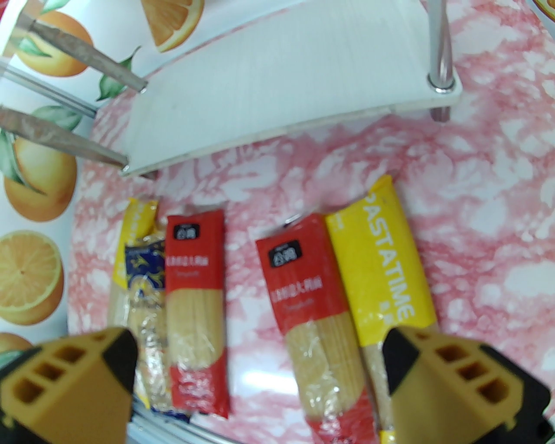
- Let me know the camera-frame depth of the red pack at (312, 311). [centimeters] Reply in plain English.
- Depth: 26.1 centimetres.
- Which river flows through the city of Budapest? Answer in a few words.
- The Danube River
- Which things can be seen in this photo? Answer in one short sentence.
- The photo shows packs of pasta, a white shelf board with metal legs, a pink marbled surface, an orange-fruit print and two gripper fingers.
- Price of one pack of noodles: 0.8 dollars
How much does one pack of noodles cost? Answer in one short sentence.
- One pack of noodles costs 0.8 dollars.
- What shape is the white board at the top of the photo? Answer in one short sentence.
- The white board is roughly rectangular.
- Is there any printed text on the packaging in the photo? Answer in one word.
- Yes
